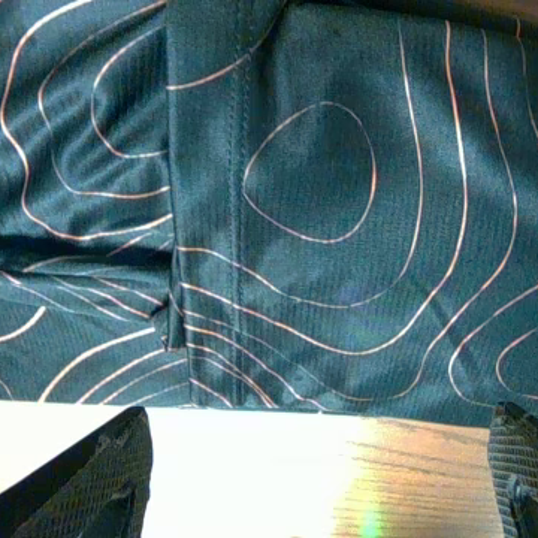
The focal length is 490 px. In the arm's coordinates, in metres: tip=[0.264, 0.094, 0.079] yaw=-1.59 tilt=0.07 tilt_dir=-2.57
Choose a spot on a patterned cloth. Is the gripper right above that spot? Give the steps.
Patterned cloth: at (307, 206)
Going straight down, the gripper lands at: (309, 258)
Error right in the image ≈ -0.001 m
Error up in the image ≈ 0.018 m
Image right, in the arm's axes = (cos(yaw), sin(yaw)) = (cos(-1.59), sin(-1.59)) = (-0.019, -1.000)
Image up, in the arm's axes = (-sin(yaw), cos(yaw)) = (1.000, -0.019)
Move = error right × image right + error up × image up = -0.001 × (-0.019, -1.000) + 0.018 × (1.000, -0.019) = (0.018, 0.001) m
New position = tip + move = (0.264, 0.094) + (0.018, 0.001) = (0.282, 0.095) m
Distance to move = √(0.018² + 0.001²) = 0.018 m
Lined up (within 0.02 m)? 0.018 < 0.02, so yes
